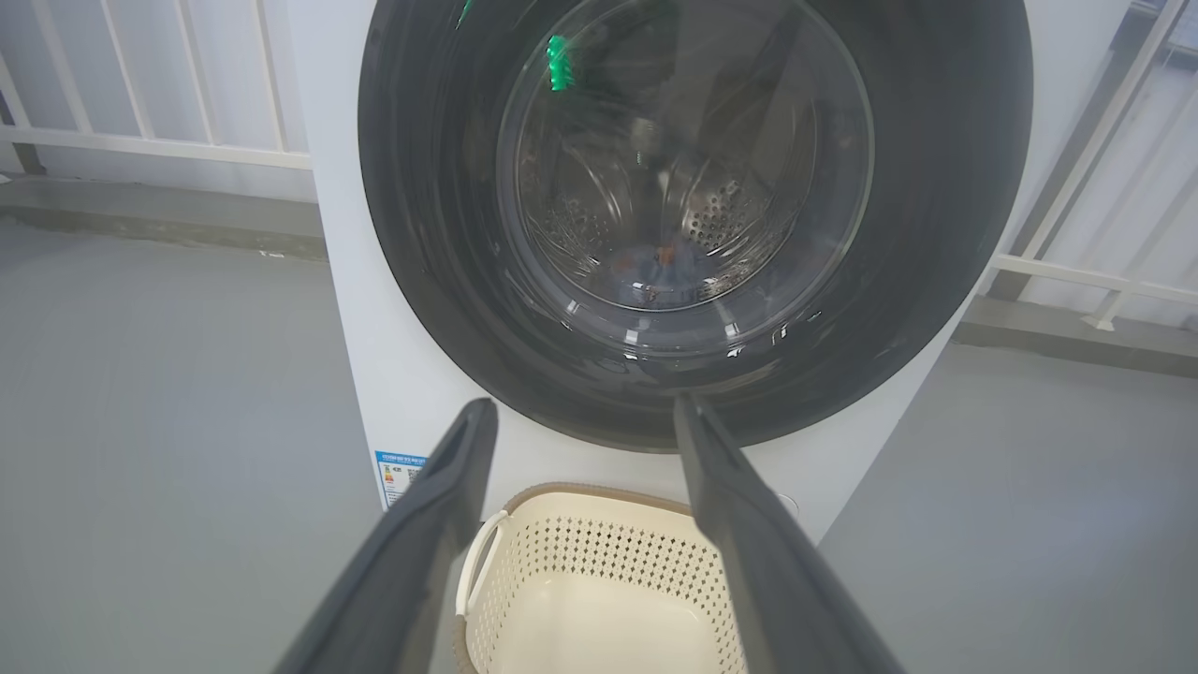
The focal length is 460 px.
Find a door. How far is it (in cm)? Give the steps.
Location: (422, 186)
Endpoints: (374, 226), (1001, 226)
Apparent span = 1001 - 374 = 627 px
Real span ~ 46.1 cm
Depth = focal length * real span / apparent span = 460 * 46.1 / 627 = 33.8 cm
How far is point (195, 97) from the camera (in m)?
0.937
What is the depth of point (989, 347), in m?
1.259
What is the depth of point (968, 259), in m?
0.328
